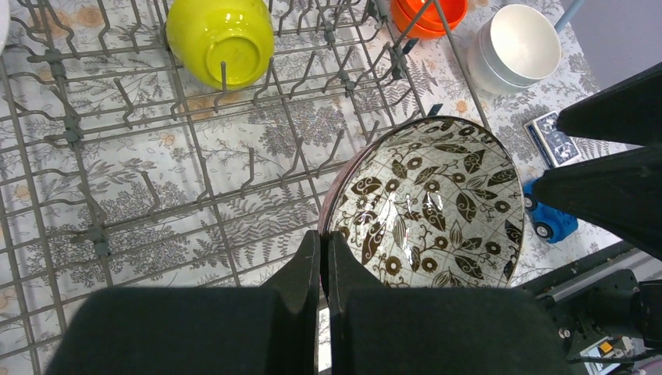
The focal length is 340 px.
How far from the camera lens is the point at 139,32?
0.405 meters

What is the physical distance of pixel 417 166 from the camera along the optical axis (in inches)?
7.51

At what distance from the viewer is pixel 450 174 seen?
7.55 inches

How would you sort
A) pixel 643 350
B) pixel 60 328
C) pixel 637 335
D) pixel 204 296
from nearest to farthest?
pixel 204 296, pixel 60 328, pixel 637 335, pixel 643 350

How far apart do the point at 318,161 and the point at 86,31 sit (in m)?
0.310

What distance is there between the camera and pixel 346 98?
46.9 cm

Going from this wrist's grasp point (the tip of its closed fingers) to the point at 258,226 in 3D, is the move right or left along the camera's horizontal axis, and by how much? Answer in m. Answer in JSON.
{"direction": "left", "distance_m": 0.084}

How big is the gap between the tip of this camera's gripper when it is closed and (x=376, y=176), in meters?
0.054

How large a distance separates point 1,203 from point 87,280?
0.111 m

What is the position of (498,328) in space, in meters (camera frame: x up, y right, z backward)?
(-0.013, 0.016, -0.032)

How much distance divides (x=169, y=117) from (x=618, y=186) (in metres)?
0.408

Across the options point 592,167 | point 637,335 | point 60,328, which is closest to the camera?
point 592,167

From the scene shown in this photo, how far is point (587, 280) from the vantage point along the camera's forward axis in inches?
20.01

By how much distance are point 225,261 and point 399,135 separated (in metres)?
0.282

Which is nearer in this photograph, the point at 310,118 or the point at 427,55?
the point at 310,118

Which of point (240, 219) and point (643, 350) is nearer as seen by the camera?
point (240, 219)

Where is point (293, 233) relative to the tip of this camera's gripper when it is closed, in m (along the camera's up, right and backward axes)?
(-0.032, -0.045, -0.253)

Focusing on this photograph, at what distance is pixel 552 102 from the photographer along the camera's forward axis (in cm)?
59.3

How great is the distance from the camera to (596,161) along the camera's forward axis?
127 mm

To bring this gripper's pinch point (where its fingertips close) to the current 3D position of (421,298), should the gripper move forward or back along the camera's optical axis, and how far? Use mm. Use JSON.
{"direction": "back", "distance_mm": 115}

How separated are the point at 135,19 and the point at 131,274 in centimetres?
30.6

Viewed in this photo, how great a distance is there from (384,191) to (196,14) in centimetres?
25.8

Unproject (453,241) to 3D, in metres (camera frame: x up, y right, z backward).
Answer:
(-0.030, 0.073, -0.201)

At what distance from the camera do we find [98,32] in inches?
15.39

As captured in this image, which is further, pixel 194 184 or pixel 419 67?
pixel 419 67

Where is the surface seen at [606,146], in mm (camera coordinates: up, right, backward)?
(82, 501, -605)

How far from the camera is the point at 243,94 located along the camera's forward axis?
42.5cm
